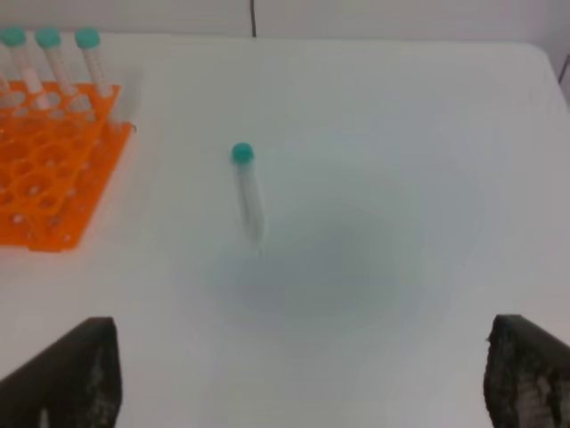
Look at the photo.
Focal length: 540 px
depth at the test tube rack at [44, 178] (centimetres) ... 45.5
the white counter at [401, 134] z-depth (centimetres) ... 57.2
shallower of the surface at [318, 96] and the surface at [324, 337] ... surface at [324, 337]
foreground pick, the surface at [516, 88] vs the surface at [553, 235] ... surface at [553, 235]
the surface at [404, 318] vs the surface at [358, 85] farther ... surface at [358, 85]
